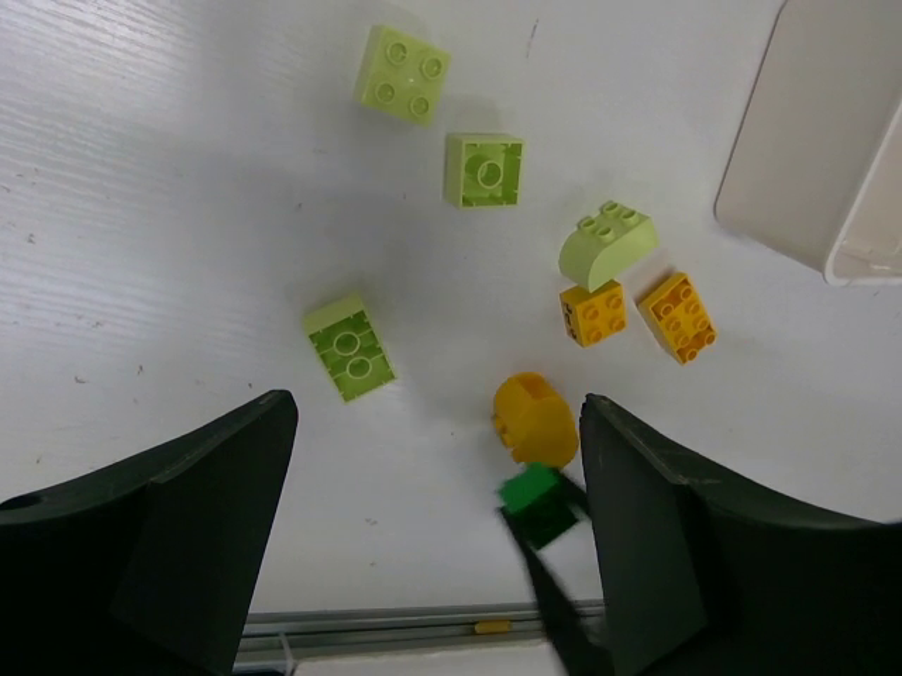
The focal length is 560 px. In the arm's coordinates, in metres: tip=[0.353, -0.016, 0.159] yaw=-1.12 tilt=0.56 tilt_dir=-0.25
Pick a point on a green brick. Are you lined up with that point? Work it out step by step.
Green brick: pixel (402, 69)
Going straight down, the gripper lands at: (329, 253)
Offset right in the image ~ 0.034 m
Offset up in the image ~ 0.081 m
Image right, in the arm's axes = (cos(yaw), sin(yaw)) = (cos(-1.12), sin(-1.12)) = (0.436, -0.900)
Image up, in the arm's axes = (-sin(yaw), cos(yaw)) = (0.900, 0.436)
Move = offset right * image right + offset up * image up = 0.034 * (0.436, -0.900) + 0.081 * (0.900, 0.436) = (0.088, 0.005) m
Target = tip + move = (0.353, -0.016) + (0.088, 0.005) = (0.441, -0.011) m
Length of the move = sqrt(0.088**2 + 0.005**2) = 0.088 m
Lined up (within 0.02 m)? 0.088 >= 0.02, so no
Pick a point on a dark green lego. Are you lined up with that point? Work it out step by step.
Dark green lego: pixel (533, 496)
Going straight down, the gripper lands at: (329, 253)
Offset right in the image ~ 0.087 m
Offset up in the image ~ -0.128 m
Image right, in the arm's axes = (cos(yaw), sin(yaw)) = (cos(-1.12), sin(-1.12)) = (0.436, -0.900)
Image up, in the arm's axes = (-sin(yaw), cos(yaw)) = (0.900, 0.436)
Move = offset right * image right + offset up * image up = 0.087 * (0.436, -0.900) + (-0.128) * (0.900, 0.436) = (-0.077, -0.134) m
Target = tip + move = (0.353, -0.016) + (-0.077, -0.134) = (0.276, -0.150) m
Length of the move = sqrt((-0.077)**2 + (-0.134)**2) = 0.155 m
Lined up (within 0.02 m)? 0.155 >= 0.02, so no
